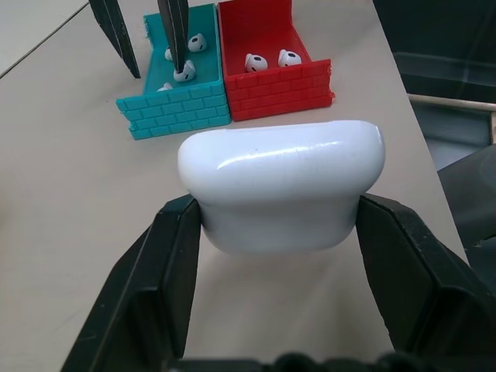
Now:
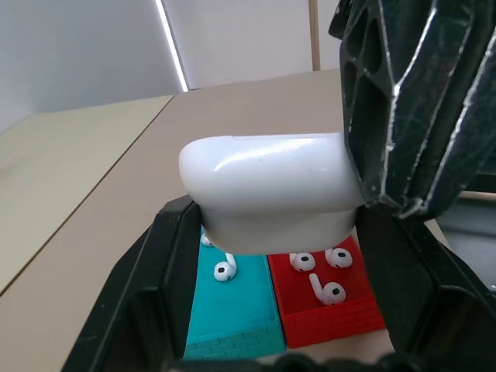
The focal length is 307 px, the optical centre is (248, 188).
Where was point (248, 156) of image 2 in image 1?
moved
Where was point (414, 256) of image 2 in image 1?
on the gripper
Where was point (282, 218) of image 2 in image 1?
moved
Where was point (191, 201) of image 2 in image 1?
on the gripper
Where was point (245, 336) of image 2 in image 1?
[196, 96]
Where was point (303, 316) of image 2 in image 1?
[249, 77]
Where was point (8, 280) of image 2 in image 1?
out of view
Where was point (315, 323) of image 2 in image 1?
[261, 89]
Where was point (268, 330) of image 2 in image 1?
[217, 91]
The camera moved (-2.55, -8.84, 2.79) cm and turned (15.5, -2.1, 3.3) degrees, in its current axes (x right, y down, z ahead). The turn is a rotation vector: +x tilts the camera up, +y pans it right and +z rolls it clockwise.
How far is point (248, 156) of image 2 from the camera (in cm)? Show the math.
Match in image 1: it moved, so can't triangulate
Estimated depth ≈ 7.5 cm
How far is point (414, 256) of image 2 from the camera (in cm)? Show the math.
Match in image 1: it moves with the camera, so can't triangulate
Estimated depth ≈ 6.4 cm
